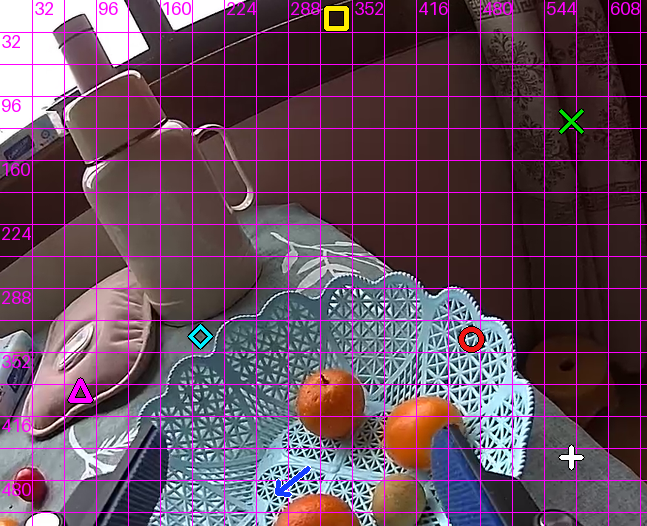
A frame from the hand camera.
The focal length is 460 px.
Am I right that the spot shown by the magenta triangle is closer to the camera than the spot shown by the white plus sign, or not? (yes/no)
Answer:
No
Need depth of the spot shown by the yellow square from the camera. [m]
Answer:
0.657 m
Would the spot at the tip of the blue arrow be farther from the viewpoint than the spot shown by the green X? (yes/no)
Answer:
No
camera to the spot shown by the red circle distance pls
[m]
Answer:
0.230 m
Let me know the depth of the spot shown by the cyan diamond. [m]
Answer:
0.400 m
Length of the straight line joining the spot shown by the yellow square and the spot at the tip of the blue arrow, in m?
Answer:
0.677 m
